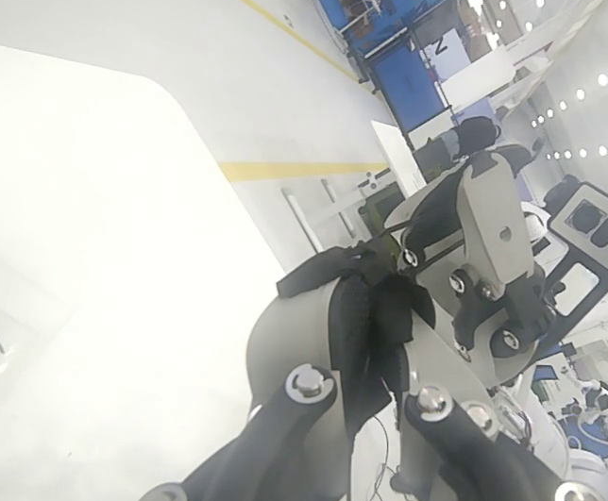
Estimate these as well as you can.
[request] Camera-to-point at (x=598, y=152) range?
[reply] roughly 595 cm
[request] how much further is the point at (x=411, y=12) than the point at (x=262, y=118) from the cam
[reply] roughly 308 cm
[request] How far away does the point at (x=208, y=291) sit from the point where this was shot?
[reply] roughly 57 cm
